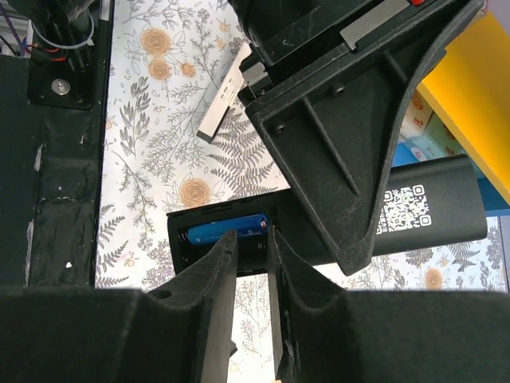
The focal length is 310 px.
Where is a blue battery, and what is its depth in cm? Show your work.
Position in the image: (253, 225)
Edge pixels: (187, 236), (268, 223)
Size in pixels = √((268 − 187)² + (236 − 223)²) = 82 px
True size ≈ 4.2 cm
Depth = focal length × true size / size in pixels = 310 × 4.2 / 82 = 15.9 cm
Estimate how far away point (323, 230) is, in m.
0.138
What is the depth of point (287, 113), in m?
0.132
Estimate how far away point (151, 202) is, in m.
0.395
